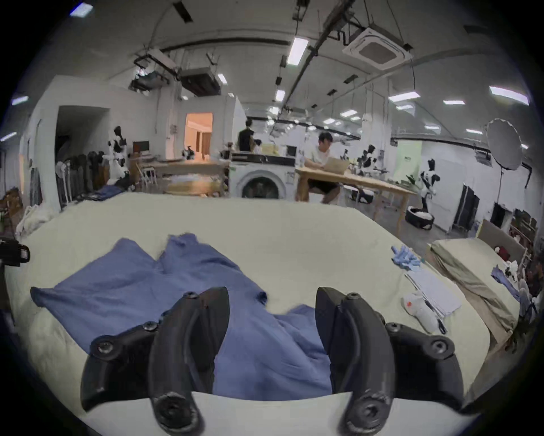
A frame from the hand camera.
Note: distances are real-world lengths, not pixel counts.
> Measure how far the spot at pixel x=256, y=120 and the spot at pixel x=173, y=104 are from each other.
4116 millimetres.
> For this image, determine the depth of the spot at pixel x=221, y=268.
350 millimetres.
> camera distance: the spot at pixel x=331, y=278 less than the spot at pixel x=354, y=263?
Yes.
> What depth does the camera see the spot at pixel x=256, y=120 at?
7120 millimetres.
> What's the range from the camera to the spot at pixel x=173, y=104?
4237 millimetres.
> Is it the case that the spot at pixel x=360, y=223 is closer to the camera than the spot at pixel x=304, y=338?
No.
